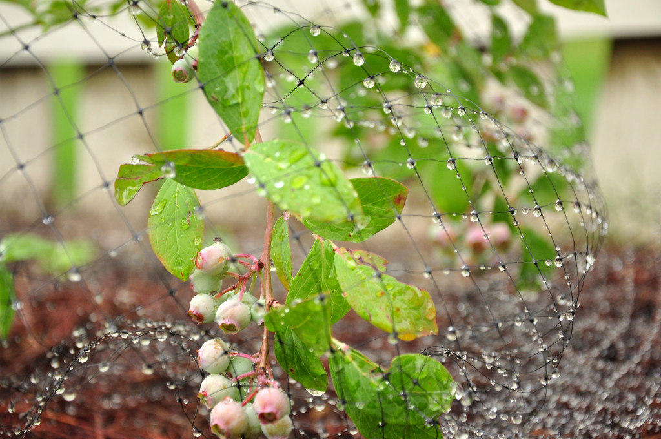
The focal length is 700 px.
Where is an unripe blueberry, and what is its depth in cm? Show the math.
Position in the image: (217, 390)
Endpoints: (197, 393), (237, 388)
Size in pixels = √((237 − 197)² + (393 − 388)²) = 40 px
Physical size ≈ 1.2 cm
Depth = focal length × physical size / size in pixels = 700 × 1.2 / 40 = 21.0 cm
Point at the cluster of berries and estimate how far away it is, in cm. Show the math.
Position in the image: (212, 290)
Endpoints: (199, 251), (241, 330)
Size in pixels = √((241 − 199)² + (330 − 251)²) = 89 px
Physical size ≈ 2.8 cm
Depth = focal length × physical size / size in pixels = 700 × 2.8 / 89 = 22.0 cm
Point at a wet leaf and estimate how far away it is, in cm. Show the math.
Position in the image: (305, 183)
Endpoints: (249, 149), (364, 219)
Size in pixels = √((364 − 249)² + (219 − 149)²) = 135 px
Physical size ≈ 3.7 cm
Depth = focal length × physical size / size in pixels = 700 × 3.7 / 135 = 19.2 cm
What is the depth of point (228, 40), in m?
0.210
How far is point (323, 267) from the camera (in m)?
0.227
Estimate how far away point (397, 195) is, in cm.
22.7
